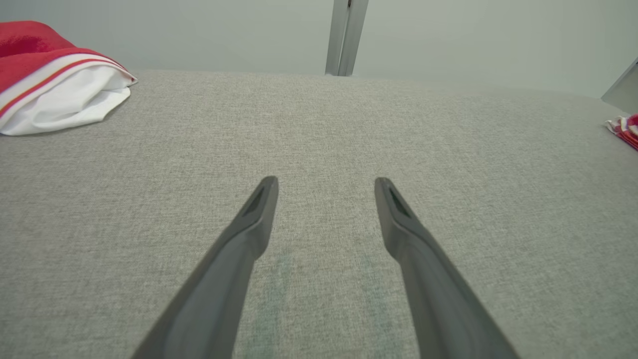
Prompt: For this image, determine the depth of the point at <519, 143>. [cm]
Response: 25.0

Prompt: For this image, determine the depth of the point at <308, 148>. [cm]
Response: 20.3

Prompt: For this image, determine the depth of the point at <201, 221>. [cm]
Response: 14.7

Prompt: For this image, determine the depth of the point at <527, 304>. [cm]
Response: 13.5

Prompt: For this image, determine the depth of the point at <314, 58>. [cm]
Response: 59.6

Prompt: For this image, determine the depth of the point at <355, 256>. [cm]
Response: 14.2

